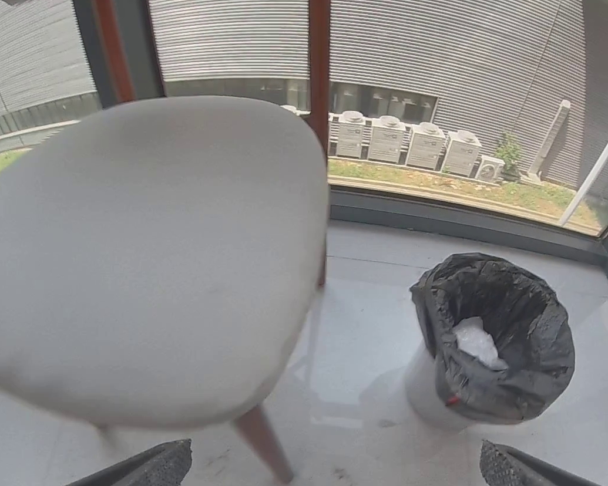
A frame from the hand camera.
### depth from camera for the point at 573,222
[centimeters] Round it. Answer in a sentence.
Along the camera's viewing axis, the point at 573,222 is 79 cm out.

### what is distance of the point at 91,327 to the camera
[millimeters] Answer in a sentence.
The point at 91,327 sits 133 mm from the camera.

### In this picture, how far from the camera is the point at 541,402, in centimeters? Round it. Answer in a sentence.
The point at 541,402 appears at a camera distance of 27 cm.

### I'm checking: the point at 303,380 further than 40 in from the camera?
no

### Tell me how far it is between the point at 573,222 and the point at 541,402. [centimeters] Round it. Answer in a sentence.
From the point at 573,222 to the point at 541,402 it is 83 cm.

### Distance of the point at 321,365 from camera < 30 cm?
no

